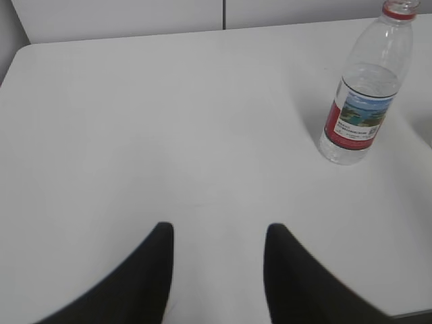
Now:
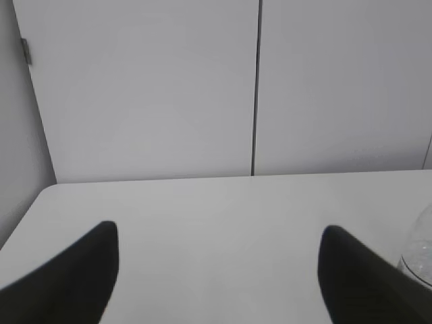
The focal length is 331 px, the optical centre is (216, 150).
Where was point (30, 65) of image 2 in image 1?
out of view
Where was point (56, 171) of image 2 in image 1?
[26, 28]
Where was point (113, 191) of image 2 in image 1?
[88, 48]
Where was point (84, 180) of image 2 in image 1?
[57, 39]
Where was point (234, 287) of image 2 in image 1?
[207, 120]
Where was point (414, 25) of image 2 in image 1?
out of view
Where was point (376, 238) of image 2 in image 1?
[333, 76]
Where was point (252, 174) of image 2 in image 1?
[224, 27]
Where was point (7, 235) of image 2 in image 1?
out of view
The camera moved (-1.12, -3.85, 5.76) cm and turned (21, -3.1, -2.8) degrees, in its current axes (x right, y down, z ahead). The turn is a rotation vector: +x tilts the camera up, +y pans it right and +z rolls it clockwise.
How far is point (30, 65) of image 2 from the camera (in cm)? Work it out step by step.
In image 1: out of view, so can't triangulate
Estimated depth: about 56.7 cm
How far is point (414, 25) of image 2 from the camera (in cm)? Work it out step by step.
In image 1: out of view, so can't triangulate
Estimated depth: about 58.7 cm
